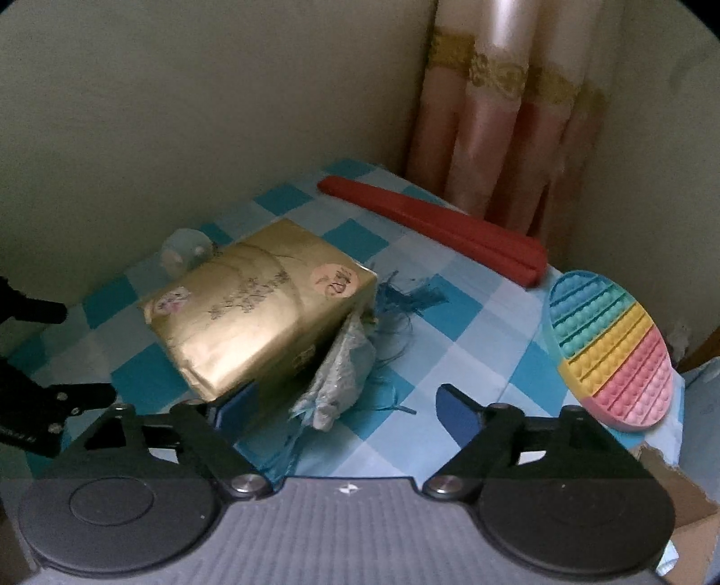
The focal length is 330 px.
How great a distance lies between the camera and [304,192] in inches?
15.27

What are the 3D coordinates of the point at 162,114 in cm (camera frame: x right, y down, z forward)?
(-16.5, -17.1, 22.6)

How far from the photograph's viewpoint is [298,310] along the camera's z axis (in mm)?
193

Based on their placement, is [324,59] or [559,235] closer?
[324,59]

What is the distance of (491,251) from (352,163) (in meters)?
0.239

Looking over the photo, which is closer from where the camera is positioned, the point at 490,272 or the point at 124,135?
the point at 124,135

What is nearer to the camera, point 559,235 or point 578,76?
point 578,76

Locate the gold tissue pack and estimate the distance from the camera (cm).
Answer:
[261,306], 19.2 cm

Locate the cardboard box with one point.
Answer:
(688, 504)

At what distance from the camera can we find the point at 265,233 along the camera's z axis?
0.236 metres

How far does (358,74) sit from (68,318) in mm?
446

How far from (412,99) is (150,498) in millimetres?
599

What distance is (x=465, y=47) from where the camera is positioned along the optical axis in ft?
1.183

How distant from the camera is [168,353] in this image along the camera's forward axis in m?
0.171

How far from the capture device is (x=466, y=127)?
385 millimetres

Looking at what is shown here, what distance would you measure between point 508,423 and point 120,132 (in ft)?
1.058

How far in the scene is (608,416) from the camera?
0.216 metres

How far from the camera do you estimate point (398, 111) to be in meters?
0.476

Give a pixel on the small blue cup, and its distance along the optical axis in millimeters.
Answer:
(184, 249), 250 millimeters

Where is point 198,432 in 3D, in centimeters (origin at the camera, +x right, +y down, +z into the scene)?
(-3.8, 3.1, 7.4)
